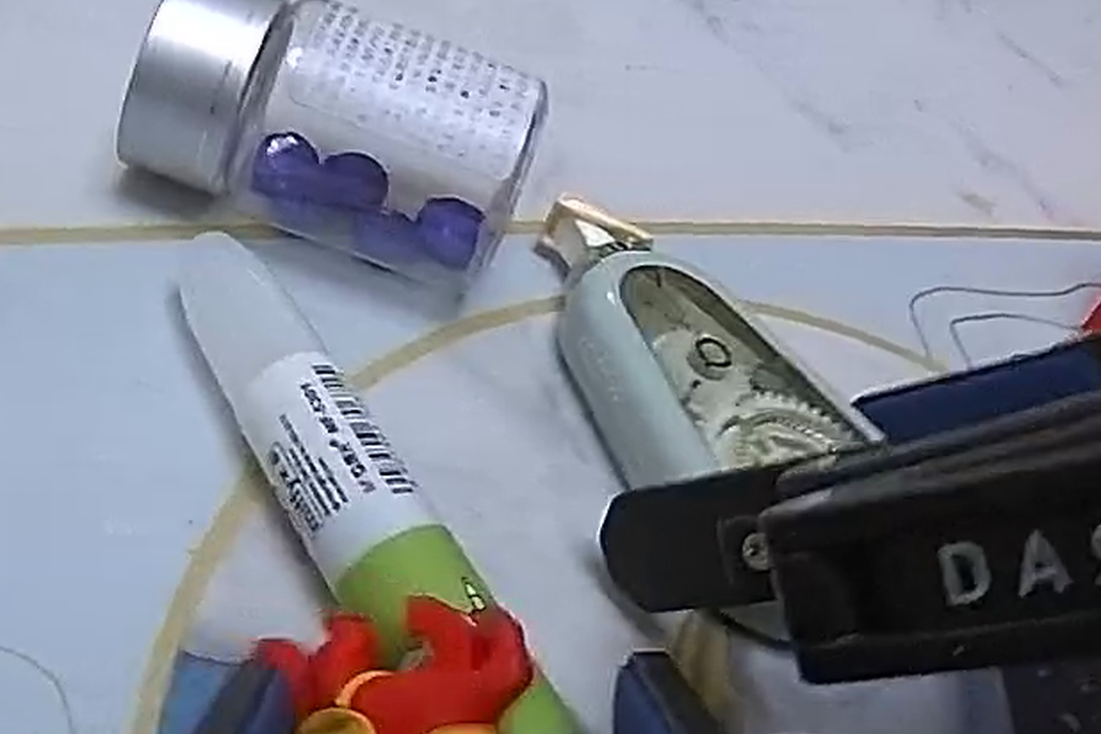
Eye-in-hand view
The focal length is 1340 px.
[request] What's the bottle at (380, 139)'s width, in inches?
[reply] Around 1.6 in across.
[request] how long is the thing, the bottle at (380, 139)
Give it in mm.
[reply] It measures roughly 67 mm.
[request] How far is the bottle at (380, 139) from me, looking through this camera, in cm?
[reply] Roughly 21.7 cm.
